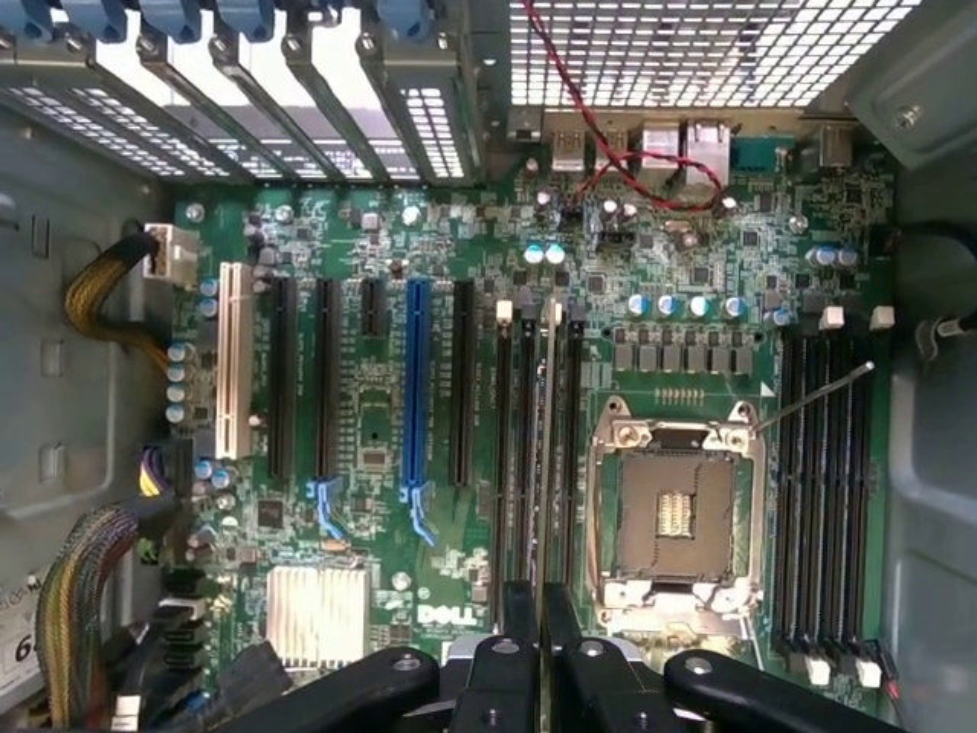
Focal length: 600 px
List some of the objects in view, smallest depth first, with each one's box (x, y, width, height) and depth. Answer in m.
1. yellow black cable bundle: [35, 495, 142, 233]; 0.195 m
2. yellow black cable bundle: [64, 232, 102, 139]; 0.208 m
3. yellow black cable bundle: [139, 446, 34, 50]; 0.240 m
4. black RAM slot: [560, 319, 25, 269]; 0.257 m
5. black RAM slot: [820, 336, 30, 319]; 0.257 m
6. black RAM slot: [843, 341, 30, 302]; 0.258 m
7. black RAM slot: [795, 337, 32, 315]; 0.258 m
8. white expansion slot: [215, 263, 40, 197]; 0.260 m
9. black RAM slot: [772, 331, 31, 323]; 0.262 m
10. black RAM slot: [360, 278, 26, 59]; 0.264 m
11. blue expansion slot: [400, 278, 35, 267]; 0.264 m
12. black RAM slot: [313, 279, 29, 201]; 0.265 m
13. black RAM slot: [449, 279, 29, 208]; 0.266 m
14. silver heatsink: [266, 567, 103, 102]; 0.266 m
15. black RAM slot: [513, 316, 24, 264]; 0.267 m
16. green motherboard: [176, 139, 719, 544]; 0.268 m
17. black RAM slot: [267, 278, 31, 200]; 0.268 m

